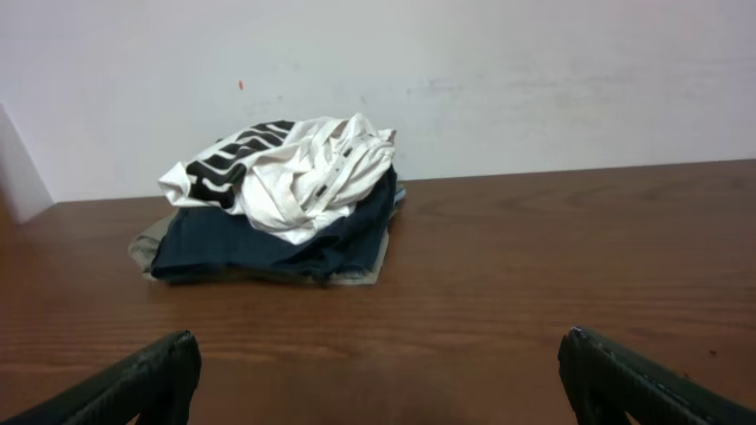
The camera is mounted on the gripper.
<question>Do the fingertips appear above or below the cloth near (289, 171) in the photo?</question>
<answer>Below.</answer>
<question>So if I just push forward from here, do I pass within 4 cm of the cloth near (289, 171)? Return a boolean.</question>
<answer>False</answer>
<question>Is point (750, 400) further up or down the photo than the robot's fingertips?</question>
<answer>Down.</answer>
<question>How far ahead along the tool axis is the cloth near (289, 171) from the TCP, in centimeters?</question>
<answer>About 29.6 cm.</answer>
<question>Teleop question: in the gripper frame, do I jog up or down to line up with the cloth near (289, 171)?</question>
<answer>Down.</answer>
